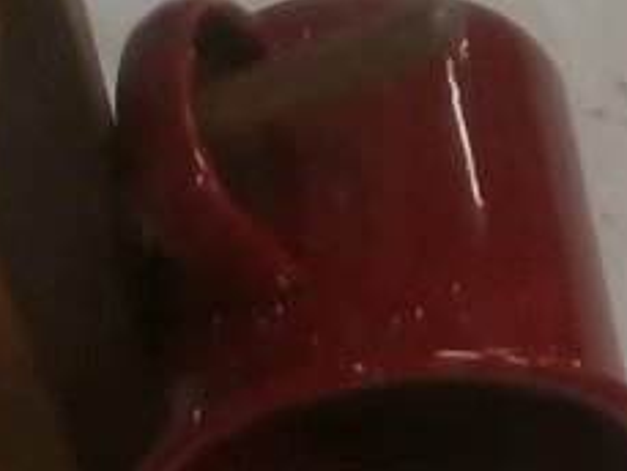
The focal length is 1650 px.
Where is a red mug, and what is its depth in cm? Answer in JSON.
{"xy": [406, 425], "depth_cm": 36.4}
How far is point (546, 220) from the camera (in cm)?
29.4
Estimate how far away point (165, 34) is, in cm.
27.1
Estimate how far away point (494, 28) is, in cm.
31.0
